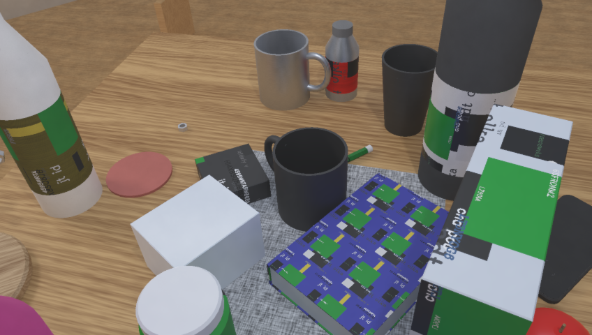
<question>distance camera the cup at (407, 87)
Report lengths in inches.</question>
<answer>24.7 in</answer>
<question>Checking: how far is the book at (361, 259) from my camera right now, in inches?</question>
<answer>19.4 in</answer>
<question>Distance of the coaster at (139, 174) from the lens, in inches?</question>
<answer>25.6 in</answer>
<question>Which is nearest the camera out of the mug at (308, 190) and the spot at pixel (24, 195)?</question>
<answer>The mug at (308, 190)</answer>
